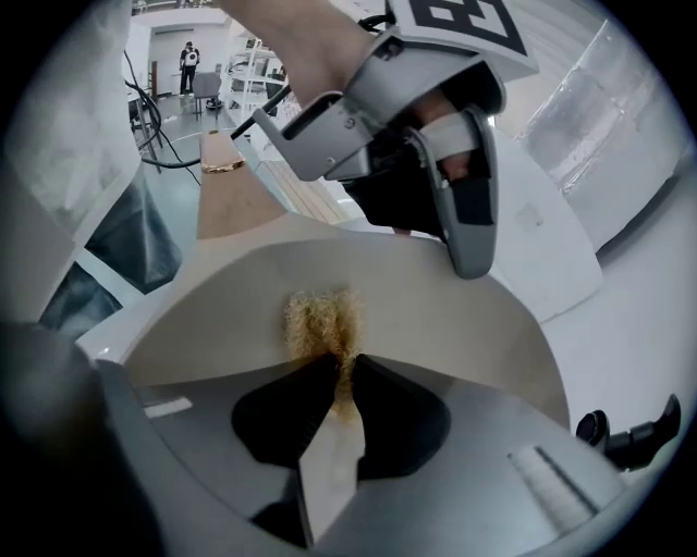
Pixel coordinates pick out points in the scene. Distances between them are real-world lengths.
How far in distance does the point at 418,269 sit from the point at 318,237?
0.232ft

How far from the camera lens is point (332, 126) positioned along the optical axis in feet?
0.279

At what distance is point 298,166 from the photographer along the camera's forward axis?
10.4 centimetres

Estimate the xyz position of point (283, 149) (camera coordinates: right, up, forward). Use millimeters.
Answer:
(-46, 90, 99)

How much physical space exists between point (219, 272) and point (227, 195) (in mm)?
53

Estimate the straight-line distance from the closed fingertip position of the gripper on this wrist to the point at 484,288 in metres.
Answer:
0.127

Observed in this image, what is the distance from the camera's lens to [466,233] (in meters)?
0.097

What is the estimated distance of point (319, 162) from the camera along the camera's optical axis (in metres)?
0.101

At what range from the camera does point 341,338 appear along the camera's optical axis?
0.302 ft

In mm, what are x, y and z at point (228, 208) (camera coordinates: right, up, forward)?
(-72, 40, 84)

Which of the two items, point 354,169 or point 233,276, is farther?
point 354,169

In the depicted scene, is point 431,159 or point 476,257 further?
point 476,257

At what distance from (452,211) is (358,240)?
0.064 metres

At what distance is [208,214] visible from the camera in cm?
7.9

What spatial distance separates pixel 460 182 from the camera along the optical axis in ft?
0.260

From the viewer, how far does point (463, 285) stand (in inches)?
4.46

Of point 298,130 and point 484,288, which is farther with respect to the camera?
point 484,288

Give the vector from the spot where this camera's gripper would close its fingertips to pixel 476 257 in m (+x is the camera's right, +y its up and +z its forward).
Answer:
(0.106, 0.065, -0.002)

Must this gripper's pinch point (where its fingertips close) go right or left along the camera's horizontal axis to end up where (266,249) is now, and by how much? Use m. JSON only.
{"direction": "left", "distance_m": 0.037}

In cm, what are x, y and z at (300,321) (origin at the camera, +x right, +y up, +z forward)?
(-2.8, -2.9, 9.3)

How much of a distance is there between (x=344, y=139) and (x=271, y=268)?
94 mm

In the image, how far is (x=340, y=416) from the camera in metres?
0.084

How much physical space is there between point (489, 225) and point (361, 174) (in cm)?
9.6

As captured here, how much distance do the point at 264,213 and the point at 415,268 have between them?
10.5 cm
